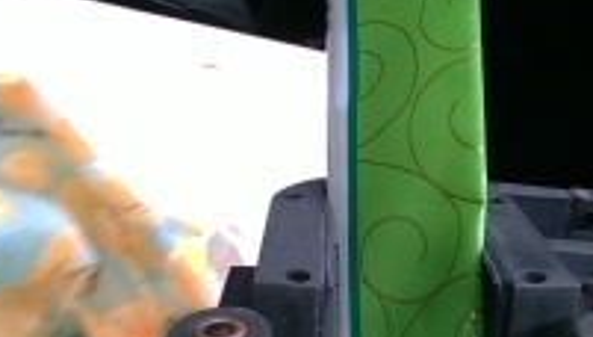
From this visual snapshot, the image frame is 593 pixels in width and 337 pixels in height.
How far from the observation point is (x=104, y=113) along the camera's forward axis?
43.1cm

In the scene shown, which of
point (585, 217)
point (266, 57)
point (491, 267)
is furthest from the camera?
point (266, 57)

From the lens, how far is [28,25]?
18.16 inches

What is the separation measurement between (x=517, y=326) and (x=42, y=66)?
0.41m

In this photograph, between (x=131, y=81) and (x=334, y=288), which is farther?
(x=131, y=81)

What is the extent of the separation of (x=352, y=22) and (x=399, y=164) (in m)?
0.02

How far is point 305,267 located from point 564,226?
0.614 feet

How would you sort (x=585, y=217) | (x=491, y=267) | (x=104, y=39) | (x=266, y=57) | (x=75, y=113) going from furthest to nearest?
1. (x=266, y=57)
2. (x=104, y=39)
3. (x=75, y=113)
4. (x=585, y=217)
5. (x=491, y=267)

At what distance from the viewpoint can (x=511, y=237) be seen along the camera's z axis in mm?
89

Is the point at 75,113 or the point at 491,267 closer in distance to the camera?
the point at 491,267

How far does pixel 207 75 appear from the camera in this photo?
1.758ft

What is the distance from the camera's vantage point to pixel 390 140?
89 millimetres

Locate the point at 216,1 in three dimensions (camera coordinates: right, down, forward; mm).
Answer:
(-139, -293, 1192)

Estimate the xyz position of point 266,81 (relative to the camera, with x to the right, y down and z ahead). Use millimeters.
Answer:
(-25, -76, 586)

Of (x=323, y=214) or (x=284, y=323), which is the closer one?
(x=284, y=323)

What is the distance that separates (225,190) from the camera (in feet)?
1.43

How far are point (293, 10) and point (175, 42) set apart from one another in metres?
0.79

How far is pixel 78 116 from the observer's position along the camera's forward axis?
0.41 meters

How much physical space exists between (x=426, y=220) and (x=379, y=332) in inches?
0.66

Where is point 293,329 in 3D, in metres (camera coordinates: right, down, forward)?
(0.000, 0.021, 0.083)

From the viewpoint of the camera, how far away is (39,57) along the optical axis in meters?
0.44

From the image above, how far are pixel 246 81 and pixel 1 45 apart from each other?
7.76 inches

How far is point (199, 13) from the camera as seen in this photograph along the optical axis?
1151 millimetres
